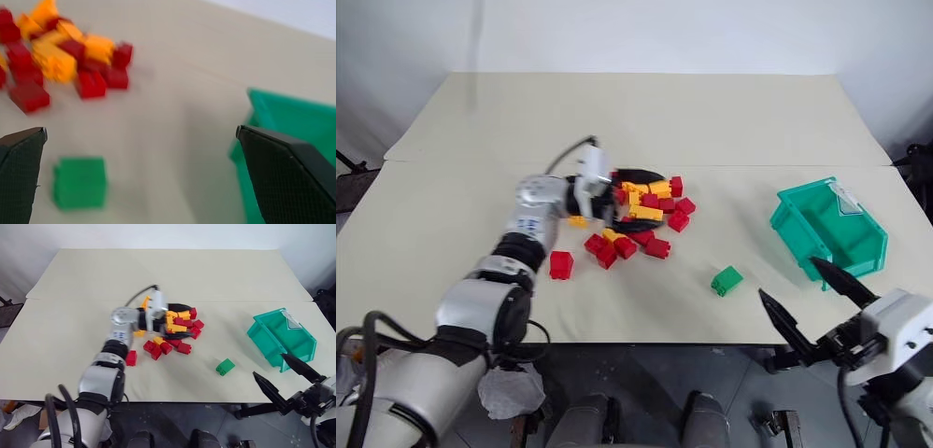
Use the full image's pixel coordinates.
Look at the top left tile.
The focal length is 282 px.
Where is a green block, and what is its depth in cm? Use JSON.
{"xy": [79, 181], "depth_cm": 21.9}
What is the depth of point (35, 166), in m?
0.092
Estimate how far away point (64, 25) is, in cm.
41.0
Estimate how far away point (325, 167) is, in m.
0.067
